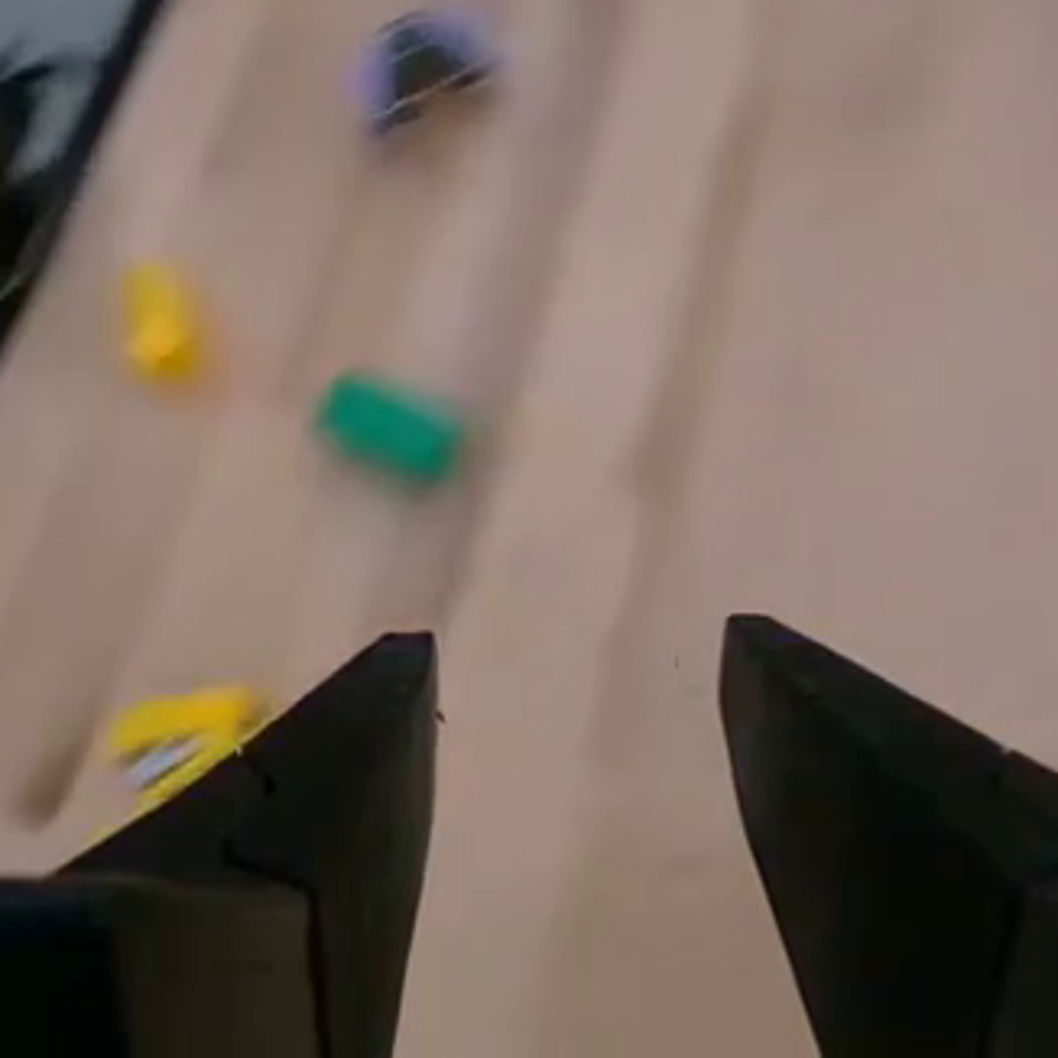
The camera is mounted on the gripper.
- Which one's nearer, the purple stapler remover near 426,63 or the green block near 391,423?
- the green block
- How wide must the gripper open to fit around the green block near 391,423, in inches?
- roughly 1.0 in
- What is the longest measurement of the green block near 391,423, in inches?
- roughly 1.6 in
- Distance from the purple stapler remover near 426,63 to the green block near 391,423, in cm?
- roughly 13.0 cm
